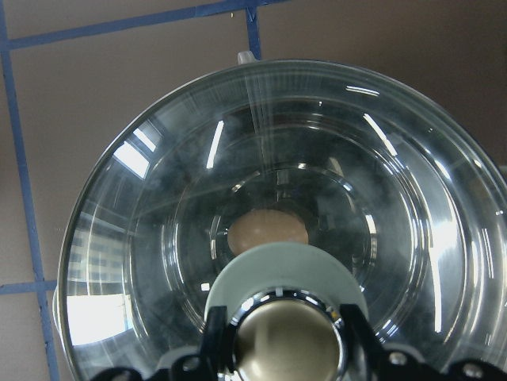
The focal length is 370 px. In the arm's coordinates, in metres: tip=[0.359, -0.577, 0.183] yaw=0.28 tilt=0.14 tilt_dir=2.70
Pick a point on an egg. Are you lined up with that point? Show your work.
Egg: at (259, 226)
Where the gripper would land: (283, 326)
Gap right in the picture ~ -0.022 m
Gap up in the picture ~ 0.030 m
Picture right, in the arm's axes = (cos(yaw), sin(yaw)) = (cos(0.28), sin(0.28)) = (0.961, 0.276)
Picture up, in the arm's axes = (-sin(yaw), cos(yaw)) = (-0.276, 0.961)
Move = gap right * picture right + gap up * picture up = -0.022 * (0.961, 0.276) + 0.030 * (-0.276, 0.961) = (-0.029, 0.023) m
Target = tip + move = (0.359, -0.577) + (-0.029, 0.023) = (0.330, -0.554) m
Distance to move = sqrt((-0.029)**2 + 0.023**2) = 0.037 m
Lined up (within 0.02 m)? 0.037 >= 0.02, so no
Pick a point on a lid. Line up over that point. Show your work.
Lid: at (329, 150)
Where the gripper would land: (283, 326)
Gap right in the picture ~ 0.031 m
Gap up in the picture ~ 0.087 m
Picture right, in the arm's axes = (cos(yaw), sin(yaw)) = (cos(0.28), sin(0.28)) = (0.961, 0.276)
Picture up, in the arm's axes = (-sin(yaw), cos(yaw)) = (-0.276, 0.961)
Move = gap right * picture right + gap up * picture up = 0.031 * (0.961, 0.276) + 0.087 * (-0.276, 0.961) = (0.006, 0.092) m
Target = tip + move = (0.359, -0.577) + (0.006, 0.092) = (0.365, -0.485) m
Distance to move = sqrt(0.006**2 + 0.092**2) = 0.092 m
Already lined up (within 0.02 m)? 0.092 >= 0.02, so no
